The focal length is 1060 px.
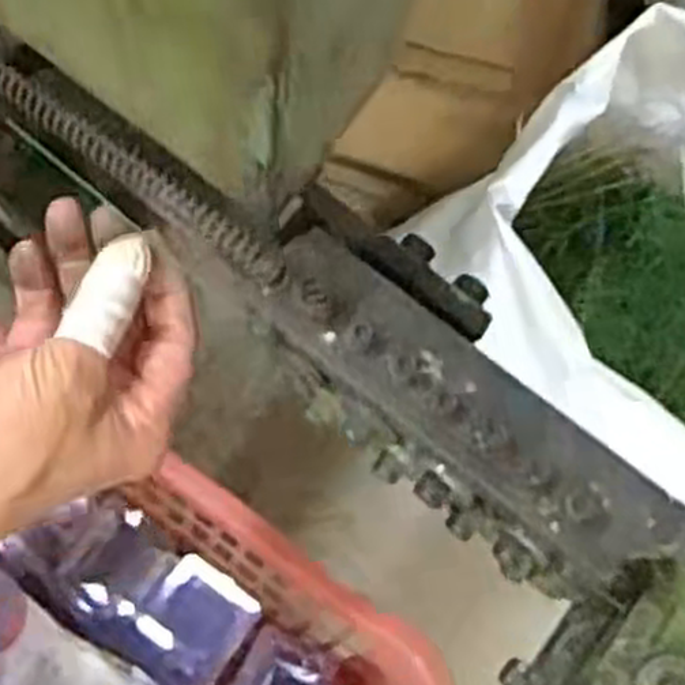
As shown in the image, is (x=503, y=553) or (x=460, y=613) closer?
(x=503, y=553)

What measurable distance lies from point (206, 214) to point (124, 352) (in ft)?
0.279

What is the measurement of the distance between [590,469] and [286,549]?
1.299ft

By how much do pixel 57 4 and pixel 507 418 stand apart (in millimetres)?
184

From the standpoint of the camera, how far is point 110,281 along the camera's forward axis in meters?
0.369

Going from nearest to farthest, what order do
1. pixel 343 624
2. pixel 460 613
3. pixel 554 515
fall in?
pixel 554 515 → pixel 343 624 → pixel 460 613

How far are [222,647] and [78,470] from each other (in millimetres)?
478

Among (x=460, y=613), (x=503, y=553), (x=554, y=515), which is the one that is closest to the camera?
(x=554, y=515)

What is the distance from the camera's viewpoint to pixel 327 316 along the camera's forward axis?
33.9 centimetres

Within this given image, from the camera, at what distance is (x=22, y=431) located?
0.344 m

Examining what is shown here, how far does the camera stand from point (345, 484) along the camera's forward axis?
1093mm

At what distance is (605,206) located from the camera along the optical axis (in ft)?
2.641

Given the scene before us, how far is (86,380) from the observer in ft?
1.167

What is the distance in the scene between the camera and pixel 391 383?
33.8 cm

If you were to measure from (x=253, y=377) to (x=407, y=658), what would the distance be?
0.453 m

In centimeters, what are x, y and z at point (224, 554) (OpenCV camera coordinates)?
(-8.7, 15.2, 77.9)

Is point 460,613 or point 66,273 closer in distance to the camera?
point 66,273

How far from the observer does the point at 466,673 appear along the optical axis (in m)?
1.005

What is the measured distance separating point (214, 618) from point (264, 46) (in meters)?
0.651

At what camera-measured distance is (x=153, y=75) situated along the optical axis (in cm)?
25.9

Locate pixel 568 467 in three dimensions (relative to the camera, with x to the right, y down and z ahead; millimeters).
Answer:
(69, 38, 336)

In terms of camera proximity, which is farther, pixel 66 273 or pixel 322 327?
pixel 66 273

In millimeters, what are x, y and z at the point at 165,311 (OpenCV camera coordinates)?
(-66, -12, 393)
